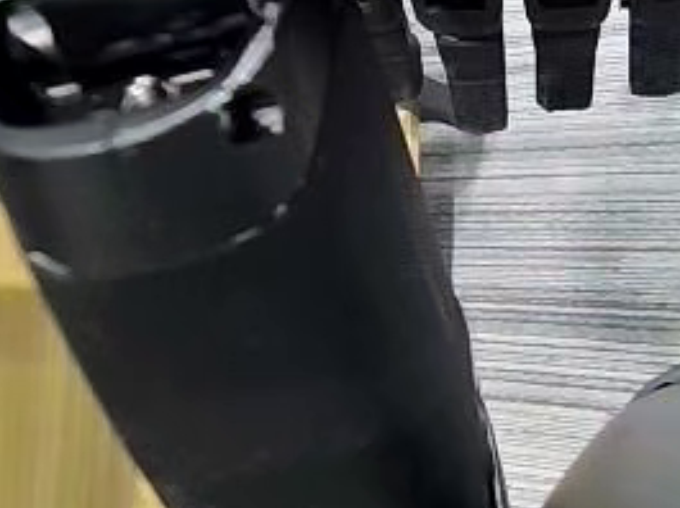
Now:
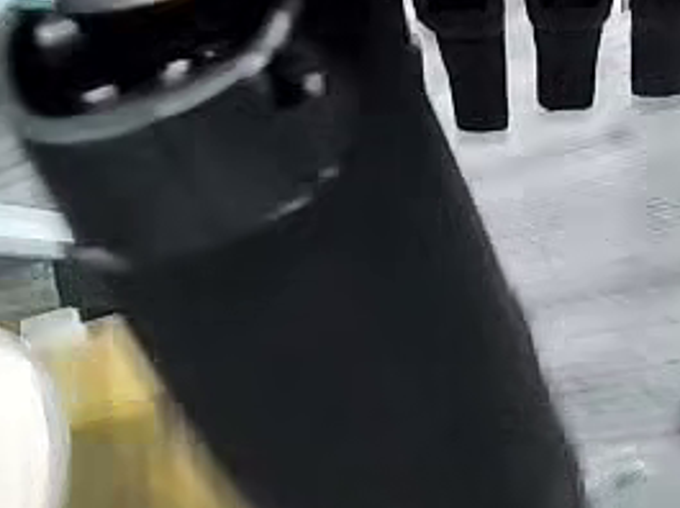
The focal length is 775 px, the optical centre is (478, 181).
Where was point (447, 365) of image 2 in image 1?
on the gripper
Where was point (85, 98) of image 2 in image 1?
on the gripper
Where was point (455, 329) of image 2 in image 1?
on the gripper
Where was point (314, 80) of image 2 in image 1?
on the gripper
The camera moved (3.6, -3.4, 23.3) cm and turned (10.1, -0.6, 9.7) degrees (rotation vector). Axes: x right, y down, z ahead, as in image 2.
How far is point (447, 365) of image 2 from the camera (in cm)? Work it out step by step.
Match in image 1: it moves with the camera, so can't triangulate
Depth by eye ≈ 7.8 cm
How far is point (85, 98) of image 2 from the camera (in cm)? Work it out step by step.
Match in image 1: it moves with the camera, so can't triangulate
Depth by eye ≈ 5.9 cm
